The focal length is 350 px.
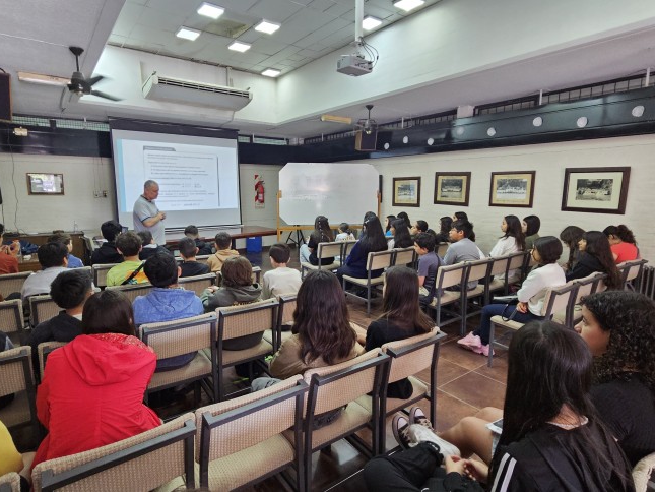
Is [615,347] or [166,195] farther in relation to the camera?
[166,195]

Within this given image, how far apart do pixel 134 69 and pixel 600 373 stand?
678 centimetres

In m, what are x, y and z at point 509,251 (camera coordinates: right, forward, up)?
(2.27, 4.60, -0.07)

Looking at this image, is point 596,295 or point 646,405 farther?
point 596,295

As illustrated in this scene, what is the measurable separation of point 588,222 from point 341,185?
15.3 feet

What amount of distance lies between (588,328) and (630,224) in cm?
435

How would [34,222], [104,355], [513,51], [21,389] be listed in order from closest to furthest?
[104,355] → [21,389] → [513,51] → [34,222]

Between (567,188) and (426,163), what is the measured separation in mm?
2575

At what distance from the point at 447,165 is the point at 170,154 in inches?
214

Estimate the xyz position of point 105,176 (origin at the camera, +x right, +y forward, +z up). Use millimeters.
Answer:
(-4572, 7015, 1425)

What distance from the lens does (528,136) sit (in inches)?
211

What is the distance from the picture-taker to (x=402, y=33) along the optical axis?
190 inches

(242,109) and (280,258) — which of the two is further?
(242,109)

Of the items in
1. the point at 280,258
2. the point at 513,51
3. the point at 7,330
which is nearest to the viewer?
the point at 7,330

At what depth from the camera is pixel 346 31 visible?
510cm

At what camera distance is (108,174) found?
7029 millimetres

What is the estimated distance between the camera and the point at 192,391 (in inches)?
102

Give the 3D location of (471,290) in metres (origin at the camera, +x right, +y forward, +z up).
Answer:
(1.60, 4.07, -0.50)

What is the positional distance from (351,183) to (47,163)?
611 cm

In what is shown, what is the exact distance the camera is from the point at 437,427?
2.32 m

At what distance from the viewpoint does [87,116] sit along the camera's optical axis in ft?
21.0

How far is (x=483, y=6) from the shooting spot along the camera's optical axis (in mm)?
3999

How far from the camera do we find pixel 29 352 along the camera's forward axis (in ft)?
4.74
